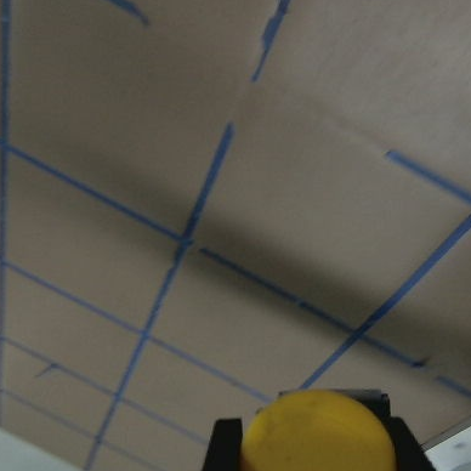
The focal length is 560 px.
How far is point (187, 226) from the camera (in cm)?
65.6
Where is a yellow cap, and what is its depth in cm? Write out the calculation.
Position in the image: (317, 464)
Edge pixels: (242, 465), (395, 465)
Size in pixels = 395 - 242 = 153 px
Actual size: about 3.6 cm
Depth = focal length * actual size / size in pixels = 560 * 3.6 / 153 = 13.2 cm
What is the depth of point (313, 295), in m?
0.67
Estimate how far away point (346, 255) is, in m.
0.61
